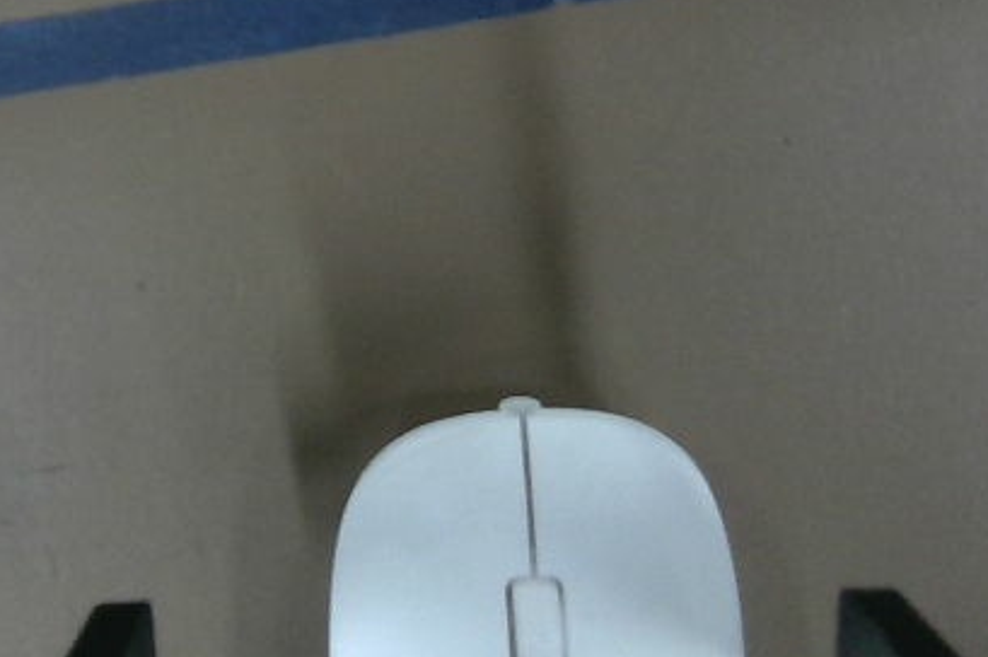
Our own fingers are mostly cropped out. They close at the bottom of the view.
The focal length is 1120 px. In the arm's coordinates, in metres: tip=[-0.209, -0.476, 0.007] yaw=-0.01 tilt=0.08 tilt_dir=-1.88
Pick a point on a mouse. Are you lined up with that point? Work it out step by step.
Mouse: at (537, 636)
Going straight down, the gripper lands at: (491, 627)
Offset right in the image ≈ 0.006 m
Offset up in the image ≈ 0.004 m
Image right, in the arm's axes = (cos(yaw), sin(yaw)) = (cos(-0.01), sin(-0.01)) = (1.000, -0.010)
Image up, in the arm's axes = (-sin(yaw), cos(yaw)) = (0.010, 1.000)
Move = offset right × image right + offset up × image up = 0.006 × (1.000, -0.010) + 0.004 × (0.010, 1.000) = (0.006, 0.004) m
Goal = tip + move = (-0.209, -0.476) + (0.006, 0.004) = (-0.203, -0.472) m
Distance to move = √(0.006² + 0.004²) = 0.007 m
Lined up (within 0.02 m)? 0.007 < 0.02, so yes
